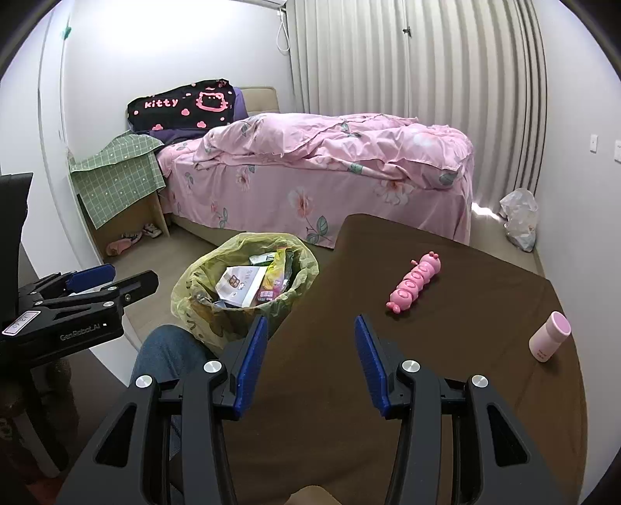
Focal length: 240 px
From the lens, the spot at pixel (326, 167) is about 65 centimetres away.
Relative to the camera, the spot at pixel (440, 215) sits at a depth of 53 centimetres.
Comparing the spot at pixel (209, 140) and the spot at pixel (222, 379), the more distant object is the spot at pixel (209, 140).
